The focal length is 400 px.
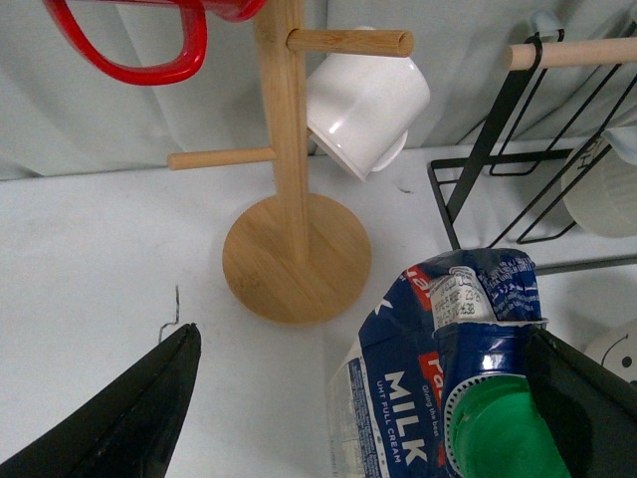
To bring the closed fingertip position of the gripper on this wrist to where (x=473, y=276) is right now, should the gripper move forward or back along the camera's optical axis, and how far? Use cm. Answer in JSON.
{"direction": "forward", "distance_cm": 2.1}

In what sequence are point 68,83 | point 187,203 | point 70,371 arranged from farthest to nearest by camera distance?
point 187,203 > point 70,371 > point 68,83

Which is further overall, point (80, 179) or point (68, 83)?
point (80, 179)

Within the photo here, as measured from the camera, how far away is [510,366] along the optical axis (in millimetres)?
102

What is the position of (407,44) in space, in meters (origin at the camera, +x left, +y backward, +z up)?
(-0.027, -0.122, 0.062)

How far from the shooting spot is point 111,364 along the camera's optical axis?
0.989 ft

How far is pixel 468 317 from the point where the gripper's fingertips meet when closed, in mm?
36

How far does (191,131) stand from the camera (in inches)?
13.00

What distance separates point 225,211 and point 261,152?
0.170 m

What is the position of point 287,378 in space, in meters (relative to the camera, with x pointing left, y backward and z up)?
(0.024, -0.299, -0.101)

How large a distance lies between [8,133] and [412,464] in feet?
1.215

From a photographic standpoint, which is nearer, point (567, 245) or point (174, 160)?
point (174, 160)

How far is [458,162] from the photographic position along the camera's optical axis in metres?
0.387

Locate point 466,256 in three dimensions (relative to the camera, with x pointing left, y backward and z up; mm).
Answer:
(-49, -133, -4)

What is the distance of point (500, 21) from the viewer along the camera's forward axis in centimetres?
27.1

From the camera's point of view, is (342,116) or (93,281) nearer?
(342,116)

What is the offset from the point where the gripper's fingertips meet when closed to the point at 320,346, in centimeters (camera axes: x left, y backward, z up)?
(0.7, -20.9, -5.7)

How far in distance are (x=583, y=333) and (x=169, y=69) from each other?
0.350 meters

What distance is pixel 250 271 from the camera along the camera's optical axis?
1.072 feet

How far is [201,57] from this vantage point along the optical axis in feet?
0.433

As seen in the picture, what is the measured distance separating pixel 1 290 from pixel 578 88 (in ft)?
1.672

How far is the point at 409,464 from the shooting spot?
0.555 ft

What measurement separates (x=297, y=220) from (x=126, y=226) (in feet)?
0.601

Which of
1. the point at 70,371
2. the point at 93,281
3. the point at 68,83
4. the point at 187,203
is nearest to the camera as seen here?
the point at 68,83

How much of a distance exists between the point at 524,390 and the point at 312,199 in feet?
0.925

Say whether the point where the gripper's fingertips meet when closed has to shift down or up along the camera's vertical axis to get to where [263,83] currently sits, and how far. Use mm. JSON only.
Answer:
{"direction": "up", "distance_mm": 95}

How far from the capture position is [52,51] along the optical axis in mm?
252
